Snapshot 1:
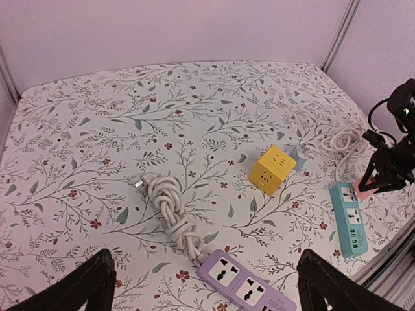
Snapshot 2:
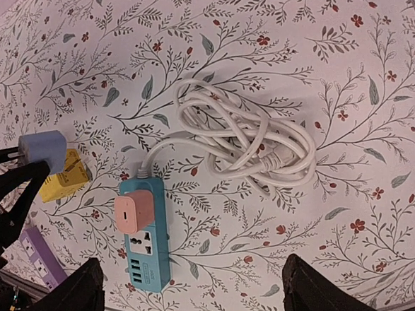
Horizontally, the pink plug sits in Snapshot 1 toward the right.
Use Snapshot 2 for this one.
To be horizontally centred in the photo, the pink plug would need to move right.
